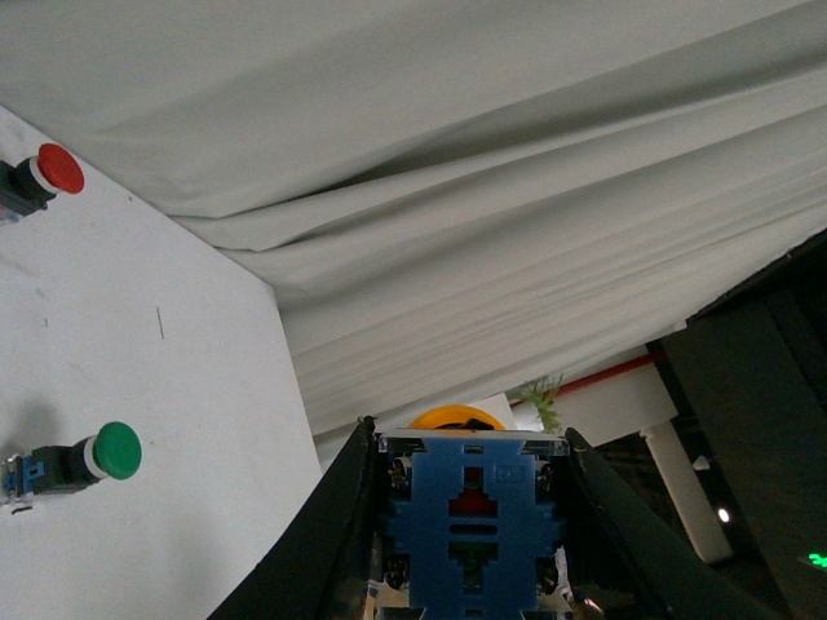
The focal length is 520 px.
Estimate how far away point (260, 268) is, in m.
0.769
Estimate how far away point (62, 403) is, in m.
0.399
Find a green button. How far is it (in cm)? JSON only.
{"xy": [116, 451], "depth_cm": 33.0}
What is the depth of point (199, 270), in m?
0.671
